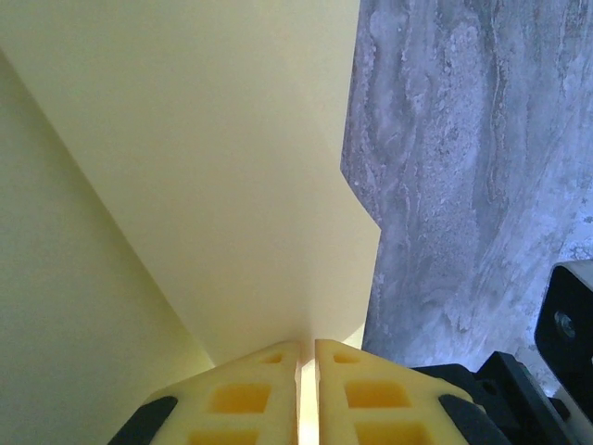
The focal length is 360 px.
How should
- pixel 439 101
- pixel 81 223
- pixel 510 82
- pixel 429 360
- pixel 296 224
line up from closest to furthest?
pixel 81 223 < pixel 296 224 < pixel 439 101 < pixel 510 82 < pixel 429 360

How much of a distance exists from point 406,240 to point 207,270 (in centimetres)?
9.3

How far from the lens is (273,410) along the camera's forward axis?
5.9 centimetres

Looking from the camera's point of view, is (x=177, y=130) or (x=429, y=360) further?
(x=429, y=360)

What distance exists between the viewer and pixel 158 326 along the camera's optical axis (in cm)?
7.7

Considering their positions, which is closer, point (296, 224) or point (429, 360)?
point (296, 224)

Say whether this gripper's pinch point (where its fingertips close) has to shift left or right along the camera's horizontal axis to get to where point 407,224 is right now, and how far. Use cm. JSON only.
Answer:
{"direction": "right", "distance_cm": 4.1}

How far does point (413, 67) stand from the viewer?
112 millimetres

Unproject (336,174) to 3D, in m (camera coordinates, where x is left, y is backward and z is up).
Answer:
(-0.010, -0.102, 0.014)

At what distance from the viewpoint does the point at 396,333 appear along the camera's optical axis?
0.572ft

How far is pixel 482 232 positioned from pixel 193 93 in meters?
0.204

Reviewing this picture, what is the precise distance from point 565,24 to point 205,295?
0.248 m

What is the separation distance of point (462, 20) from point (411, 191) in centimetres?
6.1

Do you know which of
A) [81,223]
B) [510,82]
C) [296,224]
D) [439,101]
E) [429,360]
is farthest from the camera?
[429,360]

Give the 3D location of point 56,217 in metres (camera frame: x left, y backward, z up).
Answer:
(0.038, -0.056, 0.001)

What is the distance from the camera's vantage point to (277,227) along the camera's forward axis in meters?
0.091

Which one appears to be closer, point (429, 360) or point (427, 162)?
point (427, 162)

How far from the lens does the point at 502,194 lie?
8.87 inches

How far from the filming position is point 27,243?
55 mm

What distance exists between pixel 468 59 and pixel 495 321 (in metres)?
0.295

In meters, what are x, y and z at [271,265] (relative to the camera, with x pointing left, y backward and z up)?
(0.007, -0.094, -0.011)

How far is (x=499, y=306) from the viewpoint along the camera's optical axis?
13.45 inches

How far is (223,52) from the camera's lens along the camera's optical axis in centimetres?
6.8

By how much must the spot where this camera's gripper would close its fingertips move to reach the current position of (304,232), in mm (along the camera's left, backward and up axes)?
(0, -6, 33)

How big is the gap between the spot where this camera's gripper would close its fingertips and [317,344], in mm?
10

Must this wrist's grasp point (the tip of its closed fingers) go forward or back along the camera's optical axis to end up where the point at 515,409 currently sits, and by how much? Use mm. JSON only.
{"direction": "forward", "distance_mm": 45}

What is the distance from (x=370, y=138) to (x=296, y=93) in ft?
0.110
